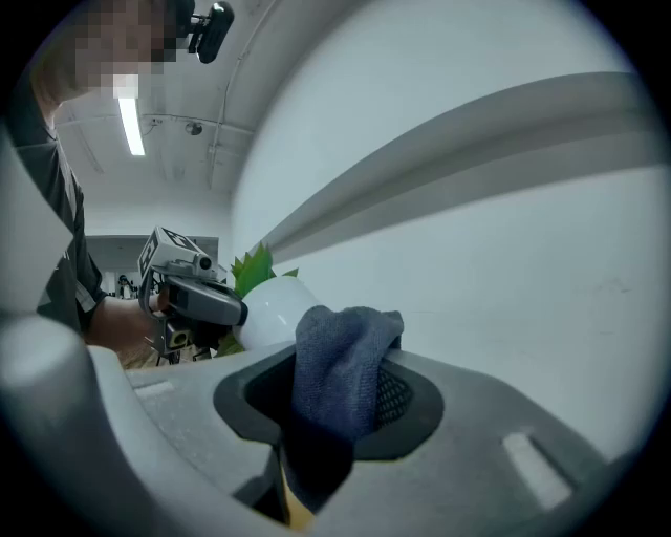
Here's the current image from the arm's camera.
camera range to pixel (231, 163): 183.9 cm
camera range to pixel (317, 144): 51.1 cm
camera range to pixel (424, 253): 41.2 cm
